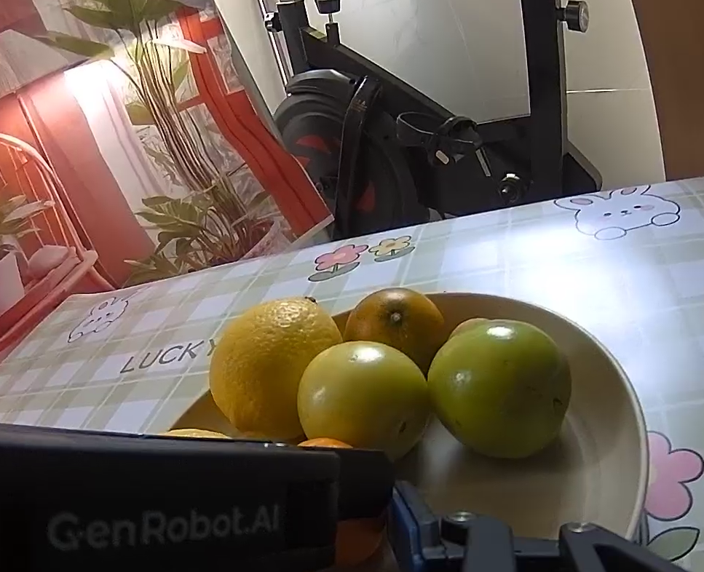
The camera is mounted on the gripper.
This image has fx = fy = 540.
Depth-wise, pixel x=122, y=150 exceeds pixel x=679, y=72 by 0.58 metres.
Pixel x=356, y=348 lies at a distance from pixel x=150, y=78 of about 1.02 metres.
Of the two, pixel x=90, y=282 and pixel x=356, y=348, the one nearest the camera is pixel x=356, y=348.
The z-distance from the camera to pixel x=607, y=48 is 0.94 metres.
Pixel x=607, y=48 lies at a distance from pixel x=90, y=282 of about 1.11 metres.
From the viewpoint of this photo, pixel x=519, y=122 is 0.92 metres away.
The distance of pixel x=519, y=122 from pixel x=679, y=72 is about 0.53 metres.
